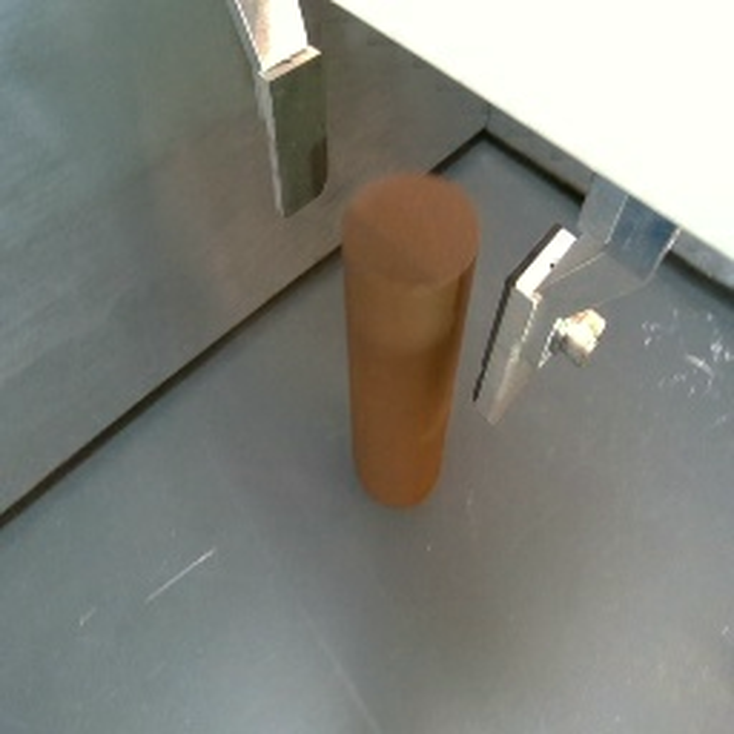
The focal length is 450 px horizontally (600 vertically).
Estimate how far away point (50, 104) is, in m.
0.193
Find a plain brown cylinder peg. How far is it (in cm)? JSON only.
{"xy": [411, 242], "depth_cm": 12.8}
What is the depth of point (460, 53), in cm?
7.9
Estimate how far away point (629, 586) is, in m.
0.179
